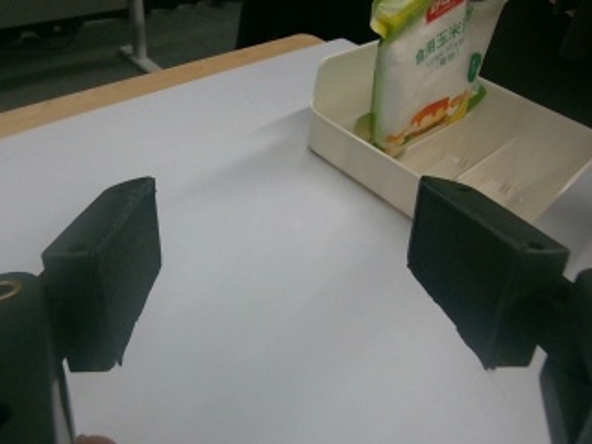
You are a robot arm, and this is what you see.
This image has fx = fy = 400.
the spot at pixel (424,271) z distance from camera:
105 mm
Euclidean distance the spot at pixel (130,271) to the spot at pixel (396,52):
289 mm
the spot at pixel (346,302) camera depth:
308 mm
estimated depth of the spot at pixel (124,158):
373 mm
distance between the spot at pixel (346,302) and the spot at pixel (341,215):
94 mm
the spot at pixel (130,271) distance from lens:
82 mm
distance the spot at pixel (502,345) to the spot at pixel (124,158):
366 mm
sensor-to-spot at pixel (341,215) distance:
375 mm
